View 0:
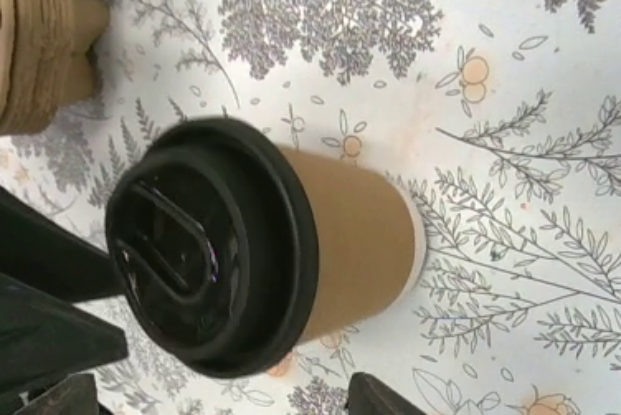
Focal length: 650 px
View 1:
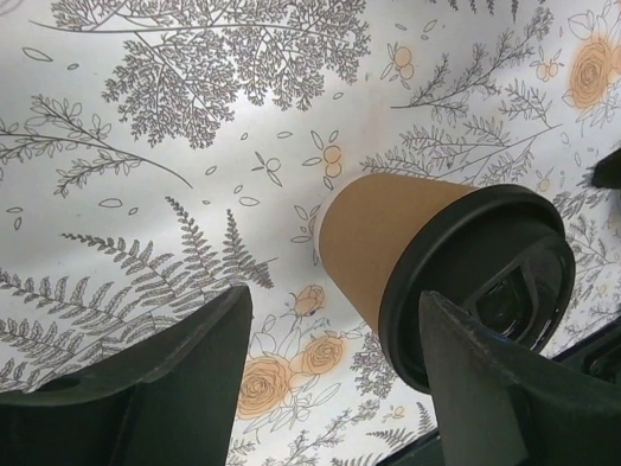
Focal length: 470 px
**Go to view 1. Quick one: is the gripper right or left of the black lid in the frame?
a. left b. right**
a.

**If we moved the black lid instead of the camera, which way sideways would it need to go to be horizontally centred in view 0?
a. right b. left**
a.

